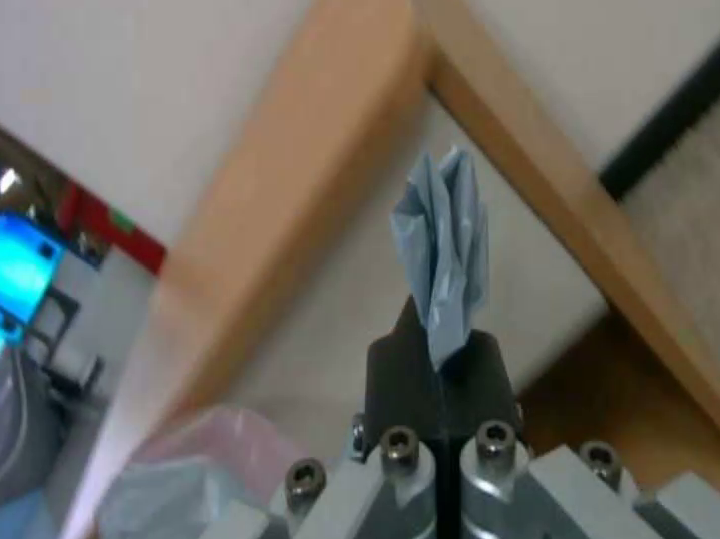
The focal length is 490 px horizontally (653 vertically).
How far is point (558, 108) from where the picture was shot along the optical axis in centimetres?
55.3

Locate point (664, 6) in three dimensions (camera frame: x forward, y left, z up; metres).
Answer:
(0.506, -0.329, 0.213)

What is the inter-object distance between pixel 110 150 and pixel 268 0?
21.4cm

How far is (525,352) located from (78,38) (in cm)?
47.5

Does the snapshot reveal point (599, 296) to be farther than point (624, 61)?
No

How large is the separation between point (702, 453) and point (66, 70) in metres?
0.657

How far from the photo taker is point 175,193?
57.0 cm

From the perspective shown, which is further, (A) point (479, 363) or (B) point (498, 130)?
(B) point (498, 130)

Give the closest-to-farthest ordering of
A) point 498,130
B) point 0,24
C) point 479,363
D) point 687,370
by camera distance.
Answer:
point 479,363 < point 498,130 < point 687,370 < point 0,24

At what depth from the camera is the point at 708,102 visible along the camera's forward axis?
22.55 inches

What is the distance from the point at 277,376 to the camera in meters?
0.262

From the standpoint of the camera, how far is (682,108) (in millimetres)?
568

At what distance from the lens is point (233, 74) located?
51.2 cm

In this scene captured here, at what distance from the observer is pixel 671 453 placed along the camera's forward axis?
1.400 feet

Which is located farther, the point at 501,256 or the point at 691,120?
the point at 691,120

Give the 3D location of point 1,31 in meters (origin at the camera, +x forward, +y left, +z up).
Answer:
(0.484, 0.341, 0.170)

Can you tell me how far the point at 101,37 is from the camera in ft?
1.610

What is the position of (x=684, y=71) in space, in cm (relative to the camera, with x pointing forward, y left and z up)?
(54.2, -37.7, 17.3)

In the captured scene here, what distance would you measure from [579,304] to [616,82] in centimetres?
39.2

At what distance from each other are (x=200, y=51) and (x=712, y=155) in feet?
2.027

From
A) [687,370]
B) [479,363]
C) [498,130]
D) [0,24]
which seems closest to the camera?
[479,363]

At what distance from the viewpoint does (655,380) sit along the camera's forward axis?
0.464 m
